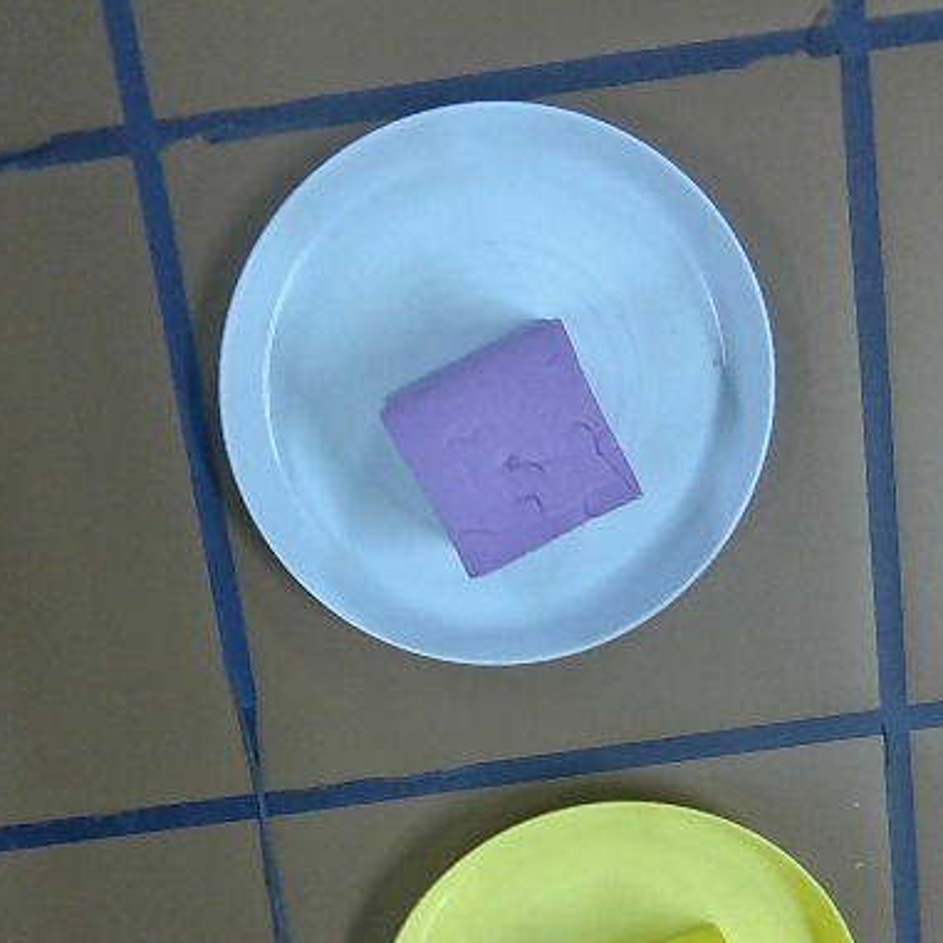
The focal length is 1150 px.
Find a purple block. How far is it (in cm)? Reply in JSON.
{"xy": [508, 446], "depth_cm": 33.8}
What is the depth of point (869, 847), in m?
0.438
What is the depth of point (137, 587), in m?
0.415
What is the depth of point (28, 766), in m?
0.429
